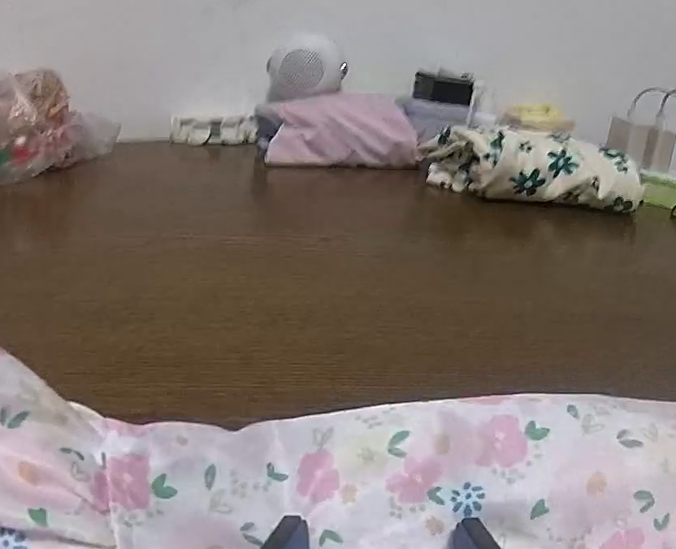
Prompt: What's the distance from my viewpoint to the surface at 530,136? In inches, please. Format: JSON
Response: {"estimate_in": 20.7}

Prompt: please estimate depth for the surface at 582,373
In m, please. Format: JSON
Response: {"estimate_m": 0.267}

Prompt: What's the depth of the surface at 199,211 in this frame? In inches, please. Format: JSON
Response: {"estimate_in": 17.4}

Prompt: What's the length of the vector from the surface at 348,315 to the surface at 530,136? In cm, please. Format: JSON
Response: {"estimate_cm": 31.8}

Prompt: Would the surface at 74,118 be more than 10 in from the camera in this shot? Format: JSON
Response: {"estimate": true}

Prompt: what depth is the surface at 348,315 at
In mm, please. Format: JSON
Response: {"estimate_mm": 302}

